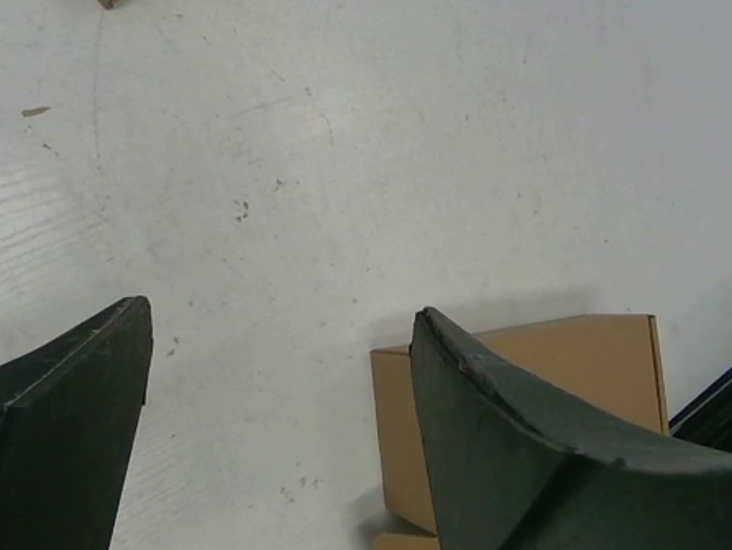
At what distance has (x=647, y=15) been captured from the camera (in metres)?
0.529

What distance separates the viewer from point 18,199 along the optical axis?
280 mm

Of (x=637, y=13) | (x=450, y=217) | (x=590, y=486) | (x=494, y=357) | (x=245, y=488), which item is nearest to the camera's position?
(x=590, y=486)

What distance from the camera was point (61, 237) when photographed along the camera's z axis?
0.289m

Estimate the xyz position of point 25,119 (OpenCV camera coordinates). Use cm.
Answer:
(-15.8, -7.2, 28.2)

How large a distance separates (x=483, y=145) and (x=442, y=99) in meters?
0.042

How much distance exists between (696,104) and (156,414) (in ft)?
1.627

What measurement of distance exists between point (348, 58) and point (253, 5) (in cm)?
6.4

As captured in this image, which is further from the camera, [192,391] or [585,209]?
[585,209]

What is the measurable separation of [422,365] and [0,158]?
23.7 centimetres

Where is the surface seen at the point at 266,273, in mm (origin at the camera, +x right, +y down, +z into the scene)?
(-54, -1, 344)

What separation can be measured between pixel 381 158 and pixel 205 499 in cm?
21.3

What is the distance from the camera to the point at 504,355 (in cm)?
36.8

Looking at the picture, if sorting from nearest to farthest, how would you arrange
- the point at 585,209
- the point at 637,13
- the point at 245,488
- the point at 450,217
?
the point at 245,488 < the point at 450,217 < the point at 585,209 < the point at 637,13

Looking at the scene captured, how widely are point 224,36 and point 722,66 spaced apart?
18.04 inches

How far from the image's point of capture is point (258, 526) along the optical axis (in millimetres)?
337

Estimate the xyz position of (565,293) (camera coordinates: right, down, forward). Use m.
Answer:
(0.137, 0.012, 0.463)

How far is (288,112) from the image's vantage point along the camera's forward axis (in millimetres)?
355

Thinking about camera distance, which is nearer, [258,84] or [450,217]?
[258,84]

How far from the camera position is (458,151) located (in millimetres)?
419

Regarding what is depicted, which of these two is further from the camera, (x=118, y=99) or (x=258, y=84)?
(x=258, y=84)

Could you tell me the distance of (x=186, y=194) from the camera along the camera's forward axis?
0.322 metres

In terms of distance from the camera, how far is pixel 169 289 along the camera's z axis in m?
0.316
